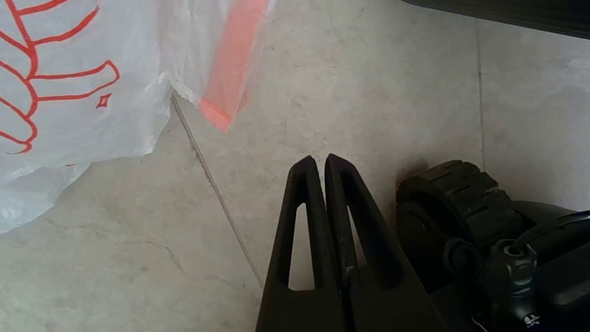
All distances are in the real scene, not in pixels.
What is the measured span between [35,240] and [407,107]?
372 millimetres

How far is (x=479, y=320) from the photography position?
25.6cm

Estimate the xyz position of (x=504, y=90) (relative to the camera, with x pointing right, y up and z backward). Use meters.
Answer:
(0.232, 0.084, -0.453)

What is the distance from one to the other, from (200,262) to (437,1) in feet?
1.028

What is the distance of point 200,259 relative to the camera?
0.401 m

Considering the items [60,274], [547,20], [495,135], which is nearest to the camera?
[547,20]

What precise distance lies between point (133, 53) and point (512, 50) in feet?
1.315

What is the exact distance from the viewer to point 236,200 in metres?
0.390

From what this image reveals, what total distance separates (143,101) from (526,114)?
440 mm

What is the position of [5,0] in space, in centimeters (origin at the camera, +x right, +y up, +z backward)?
(-10.4, 5.9, -14.3)

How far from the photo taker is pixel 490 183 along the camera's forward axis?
362mm

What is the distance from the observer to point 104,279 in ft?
1.236

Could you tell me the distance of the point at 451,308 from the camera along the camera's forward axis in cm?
26.2

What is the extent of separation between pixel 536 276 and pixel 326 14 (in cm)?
25.9

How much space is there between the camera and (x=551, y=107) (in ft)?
1.605

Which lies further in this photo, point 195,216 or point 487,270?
point 195,216

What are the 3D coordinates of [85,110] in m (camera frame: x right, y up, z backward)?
(-0.102, 0.027, -0.193)

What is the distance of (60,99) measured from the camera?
7.16 inches

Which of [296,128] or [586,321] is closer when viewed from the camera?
[586,321]

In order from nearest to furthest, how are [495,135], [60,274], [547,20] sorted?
[547,20] < [60,274] < [495,135]

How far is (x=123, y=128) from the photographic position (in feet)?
0.731

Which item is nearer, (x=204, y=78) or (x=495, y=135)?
(x=204, y=78)
